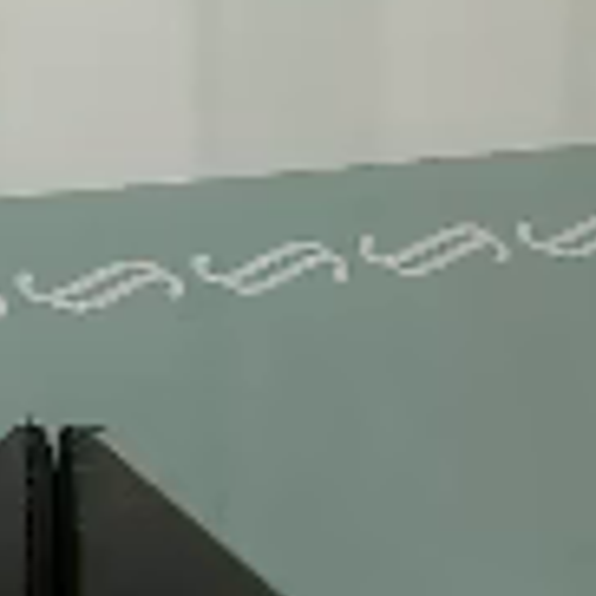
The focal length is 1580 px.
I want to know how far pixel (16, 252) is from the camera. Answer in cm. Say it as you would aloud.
twenty-nine centimetres
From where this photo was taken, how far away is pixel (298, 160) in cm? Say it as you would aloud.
thirty-one centimetres
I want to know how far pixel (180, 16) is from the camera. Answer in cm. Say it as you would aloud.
twenty-nine centimetres
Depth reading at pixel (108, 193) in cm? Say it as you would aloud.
twenty-nine centimetres
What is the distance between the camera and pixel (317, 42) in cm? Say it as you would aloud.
thirty centimetres
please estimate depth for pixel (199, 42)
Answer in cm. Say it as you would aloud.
thirty centimetres
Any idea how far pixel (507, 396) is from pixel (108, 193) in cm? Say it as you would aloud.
ten centimetres
